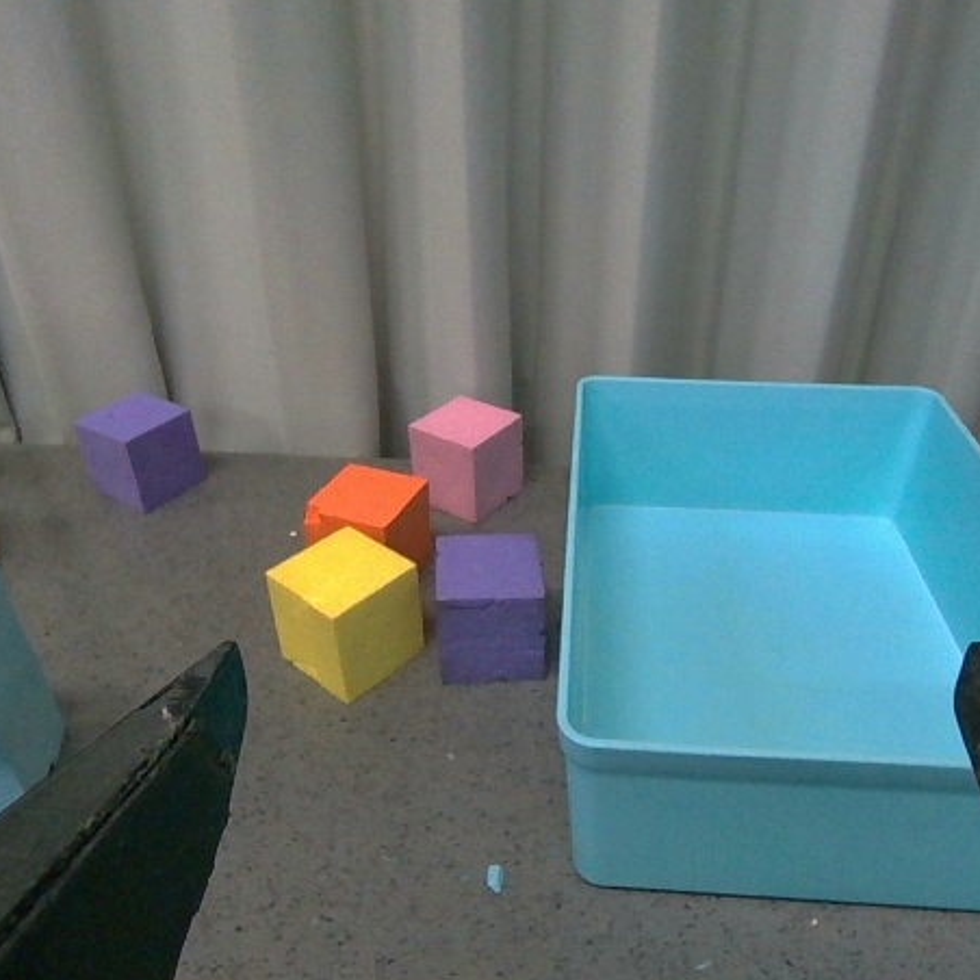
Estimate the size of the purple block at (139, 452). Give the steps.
True size ≈ 8.5 cm
Edges: (89, 473), (194, 431)
Size in pixels = √((194 - 89)² + (473 - 431)²) = 113 px
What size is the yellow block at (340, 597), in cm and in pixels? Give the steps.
True size ≈ 8.3 cm
Edges: (312, 547), (386, 677)
Size in pixels = √((386 - 312)² + (677 - 547)²) = 150 px
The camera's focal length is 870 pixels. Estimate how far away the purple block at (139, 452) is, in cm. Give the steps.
Distance from the camera = focal length · true size / size in pixels = 870 · 8.5 / 113 = 65.4 cm
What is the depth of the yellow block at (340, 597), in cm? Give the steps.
Distance from the camera = focal length · true size / size in pixels = 870 · 8.3 / 150 = 48.1 cm
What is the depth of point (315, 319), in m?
0.65
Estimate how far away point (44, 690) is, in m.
0.43
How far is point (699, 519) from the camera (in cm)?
62.8
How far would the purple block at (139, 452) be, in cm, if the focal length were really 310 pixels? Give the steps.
Distance from the camera = focal length · true size / size in pixels = 310 · 8.5 / 113 = 23.3 cm
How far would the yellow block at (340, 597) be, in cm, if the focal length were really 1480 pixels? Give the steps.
Distance from the camera = focal length · true size / size in pixels = 1480 · 8.3 / 150 = 81.9 cm
